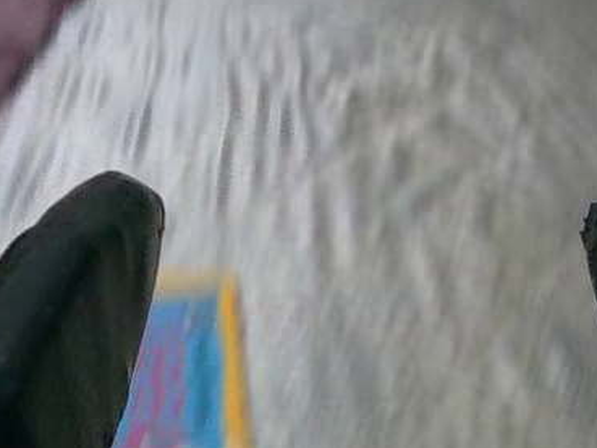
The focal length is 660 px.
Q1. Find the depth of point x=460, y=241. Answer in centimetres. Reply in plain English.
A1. In camera coordinates, point x=460, y=241 has a depth of 47.7cm.

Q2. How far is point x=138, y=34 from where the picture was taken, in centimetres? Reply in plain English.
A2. In camera coordinates, point x=138, y=34 has a depth of 68.8cm.

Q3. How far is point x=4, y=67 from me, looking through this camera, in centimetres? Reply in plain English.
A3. Relative to the camera, point x=4, y=67 sits at a depth of 57.6cm.

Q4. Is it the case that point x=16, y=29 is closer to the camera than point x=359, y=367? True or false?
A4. False.

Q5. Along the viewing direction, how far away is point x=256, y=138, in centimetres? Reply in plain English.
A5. Measured from the camera, point x=256, y=138 is 55.9cm away.

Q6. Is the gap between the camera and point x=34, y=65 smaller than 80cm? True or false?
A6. True.

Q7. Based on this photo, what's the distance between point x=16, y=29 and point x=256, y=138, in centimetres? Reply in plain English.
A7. The straight-line distance between point x=16, y=29 and point x=256, y=138 is 26.4cm.

